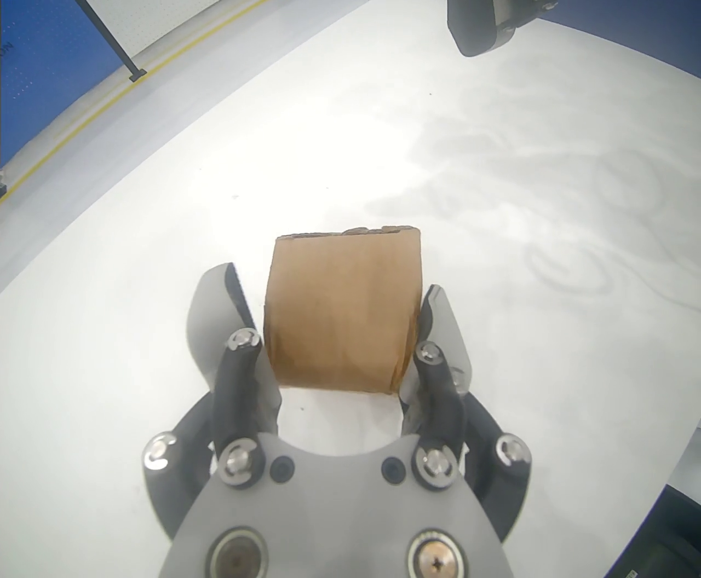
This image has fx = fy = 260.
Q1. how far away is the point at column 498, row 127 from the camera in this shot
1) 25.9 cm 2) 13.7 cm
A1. 1

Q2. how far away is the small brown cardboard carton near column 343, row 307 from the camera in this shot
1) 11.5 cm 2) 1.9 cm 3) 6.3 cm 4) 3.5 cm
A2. 1

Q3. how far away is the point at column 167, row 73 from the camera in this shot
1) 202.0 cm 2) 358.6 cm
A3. 1

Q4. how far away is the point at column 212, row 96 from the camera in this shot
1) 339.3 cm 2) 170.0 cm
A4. 2

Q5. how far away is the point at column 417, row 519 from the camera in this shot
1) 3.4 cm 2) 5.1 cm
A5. 2

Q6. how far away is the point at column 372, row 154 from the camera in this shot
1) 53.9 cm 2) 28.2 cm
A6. 2

